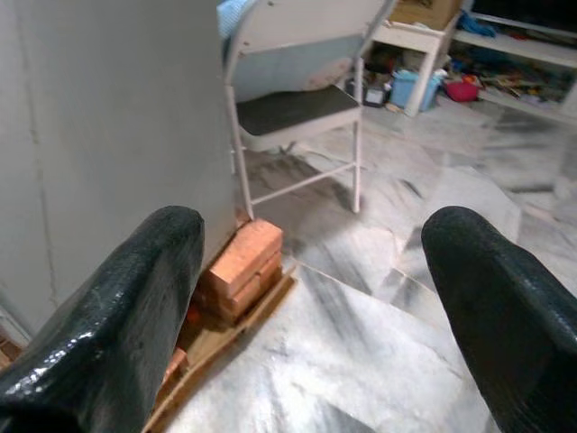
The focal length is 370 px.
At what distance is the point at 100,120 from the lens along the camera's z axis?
0.439 metres

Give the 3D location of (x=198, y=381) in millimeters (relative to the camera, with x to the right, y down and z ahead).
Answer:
(-200, 375, 825)

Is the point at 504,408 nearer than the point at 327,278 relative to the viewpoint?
Yes

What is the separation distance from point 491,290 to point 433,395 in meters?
0.900

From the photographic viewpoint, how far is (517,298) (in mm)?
67

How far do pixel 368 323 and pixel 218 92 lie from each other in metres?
0.670

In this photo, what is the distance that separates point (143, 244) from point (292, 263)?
1010 mm

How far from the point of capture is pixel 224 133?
27.87 inches

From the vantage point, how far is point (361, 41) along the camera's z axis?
93.6 cm

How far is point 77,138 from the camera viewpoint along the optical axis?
420mm

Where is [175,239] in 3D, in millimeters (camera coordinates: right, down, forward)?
(-26, 6, 83)

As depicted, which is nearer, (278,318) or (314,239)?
(278,318)

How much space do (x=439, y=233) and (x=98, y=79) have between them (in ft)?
1.458

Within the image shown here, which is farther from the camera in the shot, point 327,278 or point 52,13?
point 327,278

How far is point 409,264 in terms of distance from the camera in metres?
1.092

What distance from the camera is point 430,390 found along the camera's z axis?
83.8 centimetres

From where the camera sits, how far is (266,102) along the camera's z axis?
0.955 m

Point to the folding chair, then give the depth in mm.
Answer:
[303,98], 996 mm
